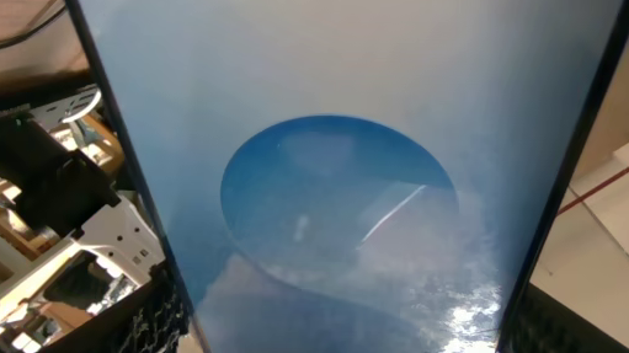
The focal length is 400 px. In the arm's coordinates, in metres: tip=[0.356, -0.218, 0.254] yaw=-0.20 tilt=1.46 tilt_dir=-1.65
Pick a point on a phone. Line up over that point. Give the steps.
Phone: at (353, 78)
Going straight down, the gripper lands at: (340, 297)
Error right in the picture ≈ 0.040 m
Error up in the picture ≈ 0.015 m
Picture right, in the arm's axes = (cos(yaw), sin(yaw)) = (cos(-0.20), sin(-0.20)) = (0.980, -0.199)
Picture up, in the arm's axes = (-sin(yaw), cos(yaw)) = (0.199, 0.980)
Move = error right × picture right + error up × picture up = 0.040 × (0.980, -0.199) + 0.015 × (0.199, 0.980) = (0.042, 0.007) m
Goal = tip + move = (0.356, -0.218) + (0.042, 0.007) = (0.398, -0.211) m
Length of the move = √(0.042² + 0.007²) = 0.043 m
Lined up to begin with (within 0.02 m)? 0.043 ≥ 0.02, so no
